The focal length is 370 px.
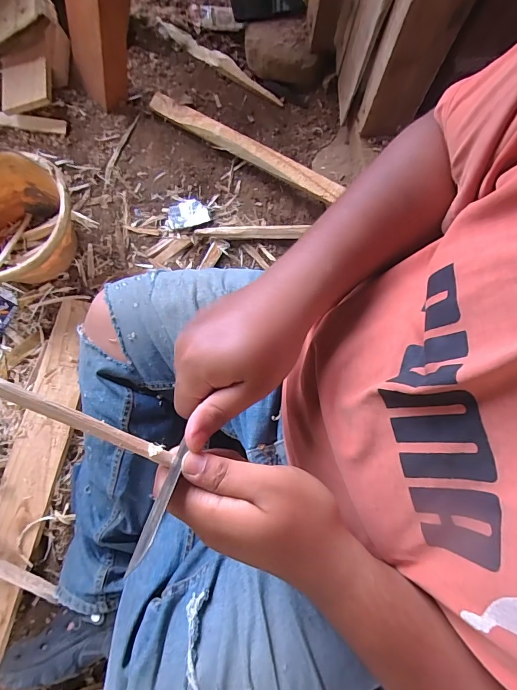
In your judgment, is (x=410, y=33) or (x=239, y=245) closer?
(x=410, y=33)

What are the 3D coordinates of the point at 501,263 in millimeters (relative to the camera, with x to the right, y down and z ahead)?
(139, -46, 212)

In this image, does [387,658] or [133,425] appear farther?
[133,425]

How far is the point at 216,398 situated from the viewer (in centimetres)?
26.3

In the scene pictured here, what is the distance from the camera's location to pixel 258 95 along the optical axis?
85.9 cm

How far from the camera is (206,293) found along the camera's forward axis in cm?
50.3

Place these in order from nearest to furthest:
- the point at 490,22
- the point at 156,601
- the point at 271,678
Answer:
the point at 271,678 < the point at 156,601 < the point at 490,22

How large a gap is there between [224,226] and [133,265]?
0.22 metres

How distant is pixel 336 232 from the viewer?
11.95 inches

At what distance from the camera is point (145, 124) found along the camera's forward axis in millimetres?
862

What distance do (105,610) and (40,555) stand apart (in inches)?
8.17

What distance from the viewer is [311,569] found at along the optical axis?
0.25 meters

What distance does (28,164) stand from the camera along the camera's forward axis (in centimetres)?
69.0

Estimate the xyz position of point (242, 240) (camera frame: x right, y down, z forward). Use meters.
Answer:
(-0.034, -0.225, 0.800)

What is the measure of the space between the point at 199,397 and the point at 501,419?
0.19 m

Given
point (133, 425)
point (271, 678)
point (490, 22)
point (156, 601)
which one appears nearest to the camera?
point (271, 678)

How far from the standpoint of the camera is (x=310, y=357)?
344mm

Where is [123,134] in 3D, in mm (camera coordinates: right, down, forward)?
(-311, -486, 858)

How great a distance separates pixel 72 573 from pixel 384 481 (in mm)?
544

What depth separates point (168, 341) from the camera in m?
0.51

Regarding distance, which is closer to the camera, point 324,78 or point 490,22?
point 490,22

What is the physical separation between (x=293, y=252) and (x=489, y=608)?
0.26 m

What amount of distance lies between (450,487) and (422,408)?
0.173 feet
